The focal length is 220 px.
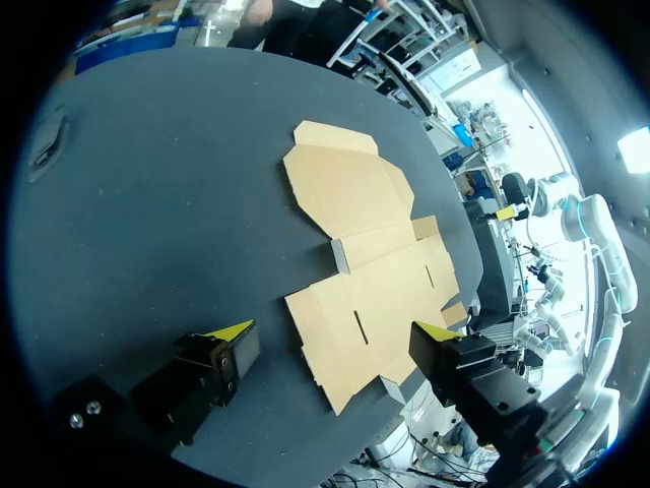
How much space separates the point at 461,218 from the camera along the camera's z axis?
2.000 ft

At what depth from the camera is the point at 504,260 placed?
107.7cm

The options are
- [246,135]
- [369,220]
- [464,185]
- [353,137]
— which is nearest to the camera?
[246,135]

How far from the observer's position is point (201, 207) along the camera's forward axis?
16.8 cm

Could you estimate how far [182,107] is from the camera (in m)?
0.17

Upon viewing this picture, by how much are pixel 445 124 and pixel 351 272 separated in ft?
5.41

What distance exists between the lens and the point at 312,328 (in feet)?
0.65

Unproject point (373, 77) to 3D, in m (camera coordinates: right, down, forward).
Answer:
(0.604, -2.712, 2.491)

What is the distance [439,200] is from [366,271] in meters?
0.38

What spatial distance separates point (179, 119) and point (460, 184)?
3889mm

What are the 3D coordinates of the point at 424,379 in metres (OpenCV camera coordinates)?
(0.148, 0.212, 0.285)

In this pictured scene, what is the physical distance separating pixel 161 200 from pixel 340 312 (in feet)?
0.71

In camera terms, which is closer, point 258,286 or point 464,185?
point 258,286

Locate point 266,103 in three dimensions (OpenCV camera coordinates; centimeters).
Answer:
(-10.1, -22.1, 25.1)

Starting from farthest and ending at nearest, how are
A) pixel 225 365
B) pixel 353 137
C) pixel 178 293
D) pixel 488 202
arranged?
pixel 488 202
pixel 353 137
pixel 178 293
pixel 225 365

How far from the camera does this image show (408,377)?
0.27 m

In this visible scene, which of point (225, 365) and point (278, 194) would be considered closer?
point (225, 365)

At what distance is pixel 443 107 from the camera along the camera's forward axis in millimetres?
1276

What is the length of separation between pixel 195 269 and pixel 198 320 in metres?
0.04

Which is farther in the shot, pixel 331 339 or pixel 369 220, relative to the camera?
pixel 369 220

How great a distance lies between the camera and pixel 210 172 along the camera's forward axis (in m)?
0.18

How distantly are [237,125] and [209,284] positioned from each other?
0.633 feet

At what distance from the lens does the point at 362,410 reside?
0.672ft
